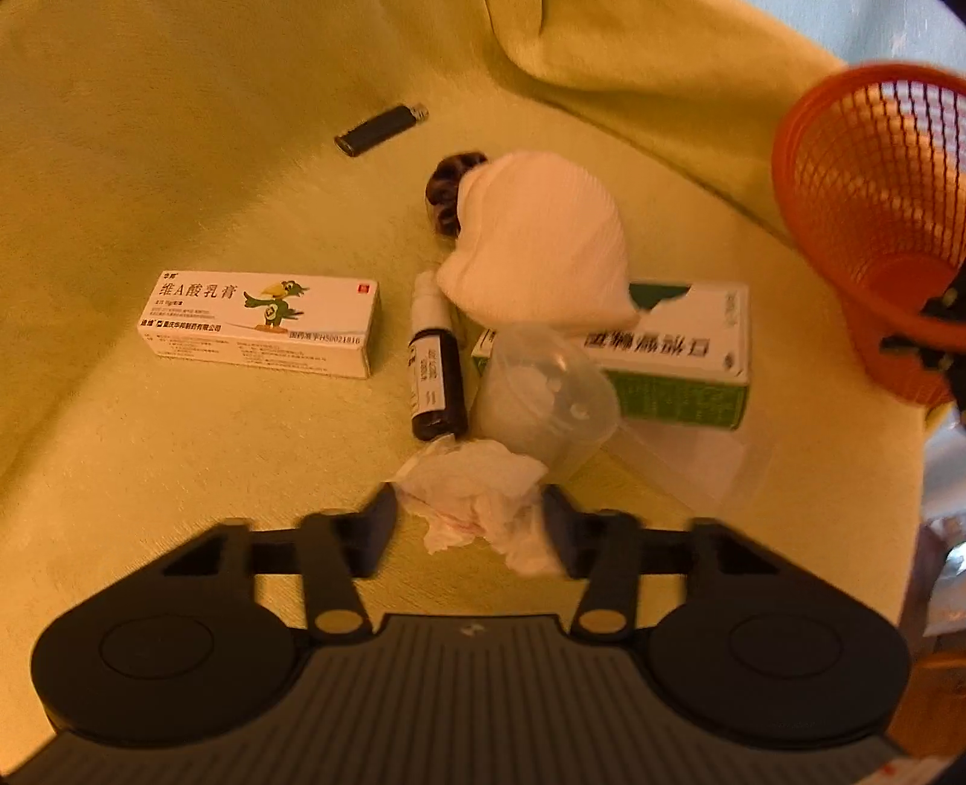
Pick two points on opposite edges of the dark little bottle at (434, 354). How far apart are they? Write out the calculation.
Actual size ≈ 2.2 cm
Endpoints: (408, 357), (458, 353)
Size in the image = √((458 - 408)² + (357 - 353)²) = 50 px
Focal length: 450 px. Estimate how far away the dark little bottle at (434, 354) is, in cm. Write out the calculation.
Distance from the camera = focal length × actual size / size in the image = 450 × 2.2 / 50 = 19.8 cm
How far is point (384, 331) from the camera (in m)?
0.23
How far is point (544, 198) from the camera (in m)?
0.16
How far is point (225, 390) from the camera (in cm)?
20.3
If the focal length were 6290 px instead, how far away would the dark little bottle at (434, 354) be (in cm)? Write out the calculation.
Distance from the camera = focal length × actual size / size in the image = 6290 × 2.2 / 50 = 276.8 cm
